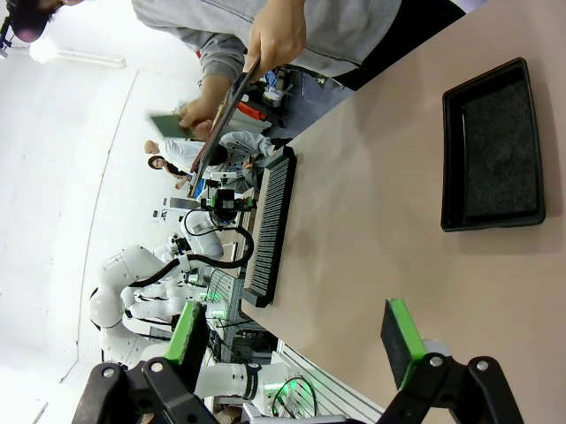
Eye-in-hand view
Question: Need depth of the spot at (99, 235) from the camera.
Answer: 469.5 cm.

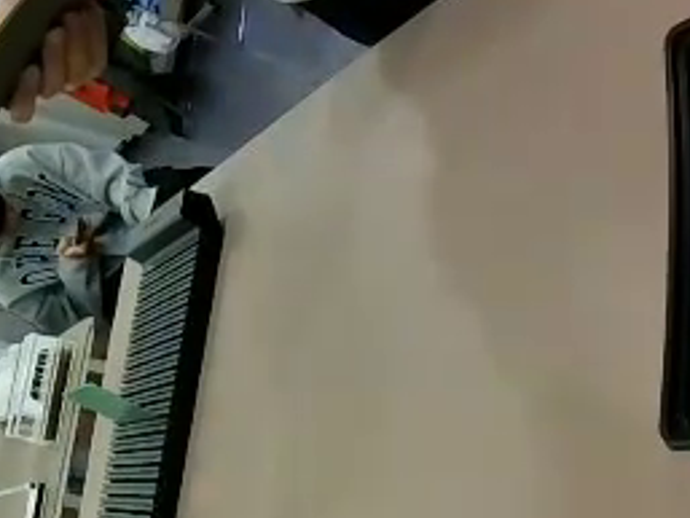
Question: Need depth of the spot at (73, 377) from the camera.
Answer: 198.4 cm.

